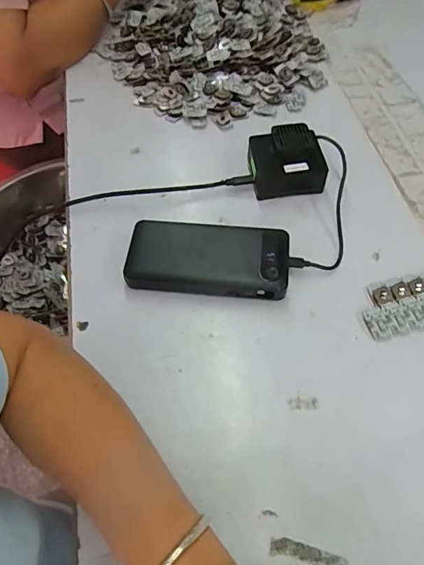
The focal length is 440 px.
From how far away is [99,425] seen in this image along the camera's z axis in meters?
0.290

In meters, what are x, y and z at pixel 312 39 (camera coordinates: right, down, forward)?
(0.150, -0.357, 0.666)

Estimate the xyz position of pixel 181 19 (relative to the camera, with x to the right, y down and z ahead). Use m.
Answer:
(-0.044, -0.384, 0.663)

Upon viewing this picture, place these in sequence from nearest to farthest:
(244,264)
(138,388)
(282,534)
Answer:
(282,534), (138,388), (244,264)

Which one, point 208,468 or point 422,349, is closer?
point 208,468

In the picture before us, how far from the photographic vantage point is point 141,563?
0.243m

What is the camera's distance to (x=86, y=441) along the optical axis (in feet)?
0.931

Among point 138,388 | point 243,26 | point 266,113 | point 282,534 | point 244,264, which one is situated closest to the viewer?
point 282,534

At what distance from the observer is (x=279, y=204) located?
1.636ft

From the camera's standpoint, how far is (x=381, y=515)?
1.059 feet

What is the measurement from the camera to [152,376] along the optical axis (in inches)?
15.15

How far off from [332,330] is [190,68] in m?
0.423

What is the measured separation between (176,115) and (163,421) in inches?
15.43

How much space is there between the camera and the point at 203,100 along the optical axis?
58.3cm

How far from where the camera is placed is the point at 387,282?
0.432m

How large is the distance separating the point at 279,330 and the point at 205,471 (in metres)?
0.140

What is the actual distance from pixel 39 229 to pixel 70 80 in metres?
0.284

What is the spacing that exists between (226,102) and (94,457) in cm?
46.8

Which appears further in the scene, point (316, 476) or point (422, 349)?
point (422, 349)

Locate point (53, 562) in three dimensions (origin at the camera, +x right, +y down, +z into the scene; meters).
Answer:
(-0.114, 0.203, 0.312)

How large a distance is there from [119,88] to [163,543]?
0.568 m

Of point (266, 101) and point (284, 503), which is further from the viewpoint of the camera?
point (266, 101)

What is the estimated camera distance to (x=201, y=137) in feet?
1.807
